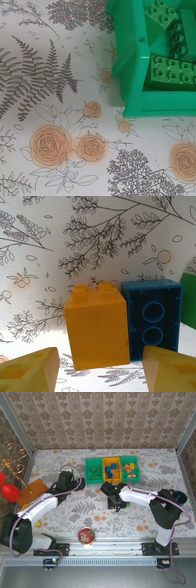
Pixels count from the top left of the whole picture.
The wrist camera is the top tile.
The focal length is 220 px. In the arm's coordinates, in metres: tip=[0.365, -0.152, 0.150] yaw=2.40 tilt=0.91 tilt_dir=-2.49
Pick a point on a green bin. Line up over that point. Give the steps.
Green bin: pixel (175, 109)
Spot straight below the gripper: (57, 175)
Offset right in the picture ≈ 0.112 m
Offset up in the picture ≈ 0.059 m
Picture right, in the arm's axes = (cos(yaw), sin(yaw)) = (cos(2.40), sin(2.40)) = (-0.737, 0.675)
Picture up, in the arm's axes = (-sin(yaw), cos(yaw)) = (-0.675, -0.737)
Move = offset right × picture right + offset up × picture up = 0.112 × (-0.737, 0.675) + 0.059 × (-0.675, -0.737) = (-0.122, 0.032) m
New position = tip + move = (0.365, -0.152) + (-0.122, 0.032) = (0.243, -0.120) m
Distance to move = √((-0.122)² + 0.032²) = 0.126 m
Lined up already (within 0.02 m)? 0.126 ≥ 0.02, so no
